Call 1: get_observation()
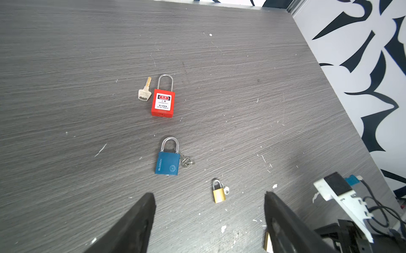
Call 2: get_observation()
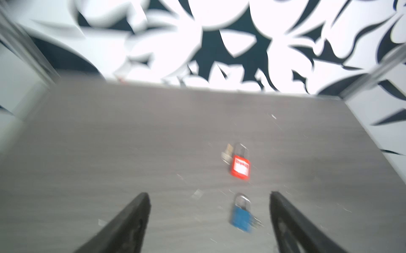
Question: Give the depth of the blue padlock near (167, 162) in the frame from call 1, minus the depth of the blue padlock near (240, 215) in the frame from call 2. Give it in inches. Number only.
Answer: -2.6

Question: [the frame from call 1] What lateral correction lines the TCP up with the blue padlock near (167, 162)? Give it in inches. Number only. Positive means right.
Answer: -2.7

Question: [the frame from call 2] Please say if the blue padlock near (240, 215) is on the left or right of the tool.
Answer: right

